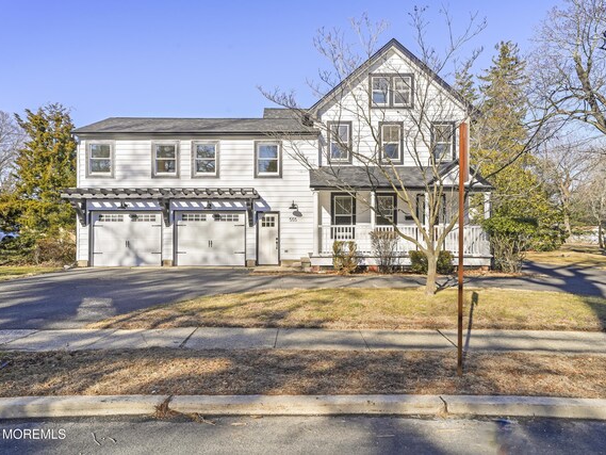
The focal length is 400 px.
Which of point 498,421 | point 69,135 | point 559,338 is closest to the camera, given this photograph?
point 498,421

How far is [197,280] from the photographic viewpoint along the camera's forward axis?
42.1 feet

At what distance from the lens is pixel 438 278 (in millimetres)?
12827

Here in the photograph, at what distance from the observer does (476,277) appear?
44.0 feet

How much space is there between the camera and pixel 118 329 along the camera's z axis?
6721mm

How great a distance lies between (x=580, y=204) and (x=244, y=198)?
35.5 metres

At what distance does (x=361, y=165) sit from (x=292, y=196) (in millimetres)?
3361

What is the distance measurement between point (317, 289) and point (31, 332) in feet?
20.4

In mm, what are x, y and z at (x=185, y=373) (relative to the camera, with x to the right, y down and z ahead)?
(-1367, 1701, 4631)

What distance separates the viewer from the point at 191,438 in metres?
3.43

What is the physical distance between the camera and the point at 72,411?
3860 millimetres

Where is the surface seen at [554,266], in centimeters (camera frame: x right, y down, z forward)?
(1146, 180, 1824)

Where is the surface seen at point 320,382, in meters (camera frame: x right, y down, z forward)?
(0.19, 1.72, 4.44)

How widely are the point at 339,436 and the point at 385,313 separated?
4.40 metres

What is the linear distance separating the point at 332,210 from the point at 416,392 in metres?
13.6

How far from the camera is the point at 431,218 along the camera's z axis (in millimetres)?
8441

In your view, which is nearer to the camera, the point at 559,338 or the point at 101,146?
the point at 559,338

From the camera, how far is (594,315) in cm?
771

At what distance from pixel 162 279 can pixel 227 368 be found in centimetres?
914

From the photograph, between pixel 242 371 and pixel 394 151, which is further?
pixel 394 151

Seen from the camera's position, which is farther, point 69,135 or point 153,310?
point 69,135

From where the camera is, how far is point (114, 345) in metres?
5.80

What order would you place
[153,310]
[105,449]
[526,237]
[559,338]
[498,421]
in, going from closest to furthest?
[105,449], [498,421], [559,338], [153,310], [526,237]
